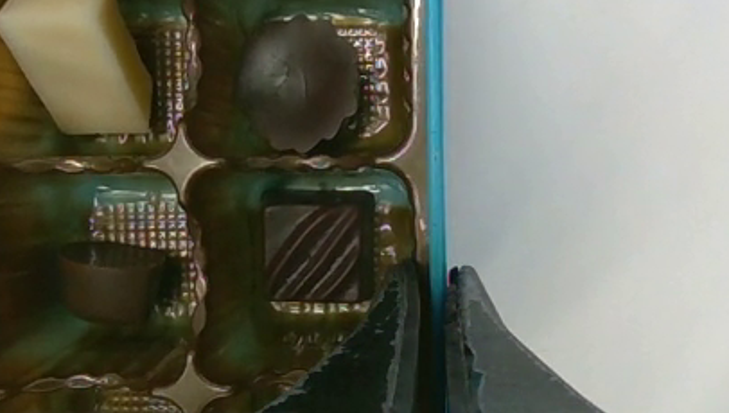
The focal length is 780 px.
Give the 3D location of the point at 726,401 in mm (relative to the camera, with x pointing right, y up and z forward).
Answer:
(140, -75, 287)

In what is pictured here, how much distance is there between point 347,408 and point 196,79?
109 mm

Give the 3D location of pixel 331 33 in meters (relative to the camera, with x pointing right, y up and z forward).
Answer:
(-0.007, 0.037, 0.169)

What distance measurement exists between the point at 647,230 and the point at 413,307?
0.185m

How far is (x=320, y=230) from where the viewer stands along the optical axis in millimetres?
176

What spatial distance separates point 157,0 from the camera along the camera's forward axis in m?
0.181

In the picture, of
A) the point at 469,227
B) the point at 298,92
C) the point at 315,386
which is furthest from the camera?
the point at 469,227

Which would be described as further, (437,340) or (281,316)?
(281,316)

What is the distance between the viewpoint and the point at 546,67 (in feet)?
0.858

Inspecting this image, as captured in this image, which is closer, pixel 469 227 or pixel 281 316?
pixel 281 316

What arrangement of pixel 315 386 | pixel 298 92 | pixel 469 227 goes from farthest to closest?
pixel 469 227 → pixel 298 92 → pixel 315 386

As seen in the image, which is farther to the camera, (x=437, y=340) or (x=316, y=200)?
(x=316, y=200)

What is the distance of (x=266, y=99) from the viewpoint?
165mm

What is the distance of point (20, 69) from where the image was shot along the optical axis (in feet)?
0.588

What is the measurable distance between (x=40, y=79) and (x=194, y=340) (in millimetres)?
66

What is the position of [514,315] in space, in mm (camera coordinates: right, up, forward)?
(52, -37, 262)

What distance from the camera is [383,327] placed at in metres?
0.108

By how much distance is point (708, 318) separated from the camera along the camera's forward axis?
0.283 m

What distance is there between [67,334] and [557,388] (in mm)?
137

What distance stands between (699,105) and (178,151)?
20.0 centimetres

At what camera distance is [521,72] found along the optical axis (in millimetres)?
259

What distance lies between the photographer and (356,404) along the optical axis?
0.082 meters

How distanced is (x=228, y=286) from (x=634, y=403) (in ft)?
0.558
